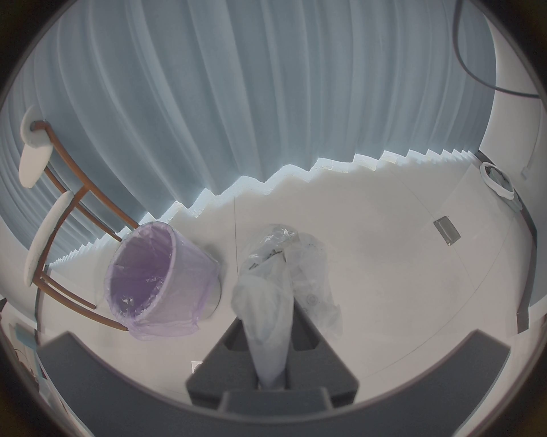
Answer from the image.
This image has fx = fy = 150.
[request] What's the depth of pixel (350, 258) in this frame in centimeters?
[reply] 40.5 centimeters.
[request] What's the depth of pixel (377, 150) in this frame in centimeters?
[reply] 58.5 centimeters.
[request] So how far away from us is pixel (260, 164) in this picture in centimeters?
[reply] 58.0 centimeters.
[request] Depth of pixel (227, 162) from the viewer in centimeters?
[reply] 56.6 centimeters.
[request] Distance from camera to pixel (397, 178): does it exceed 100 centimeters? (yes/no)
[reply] No.
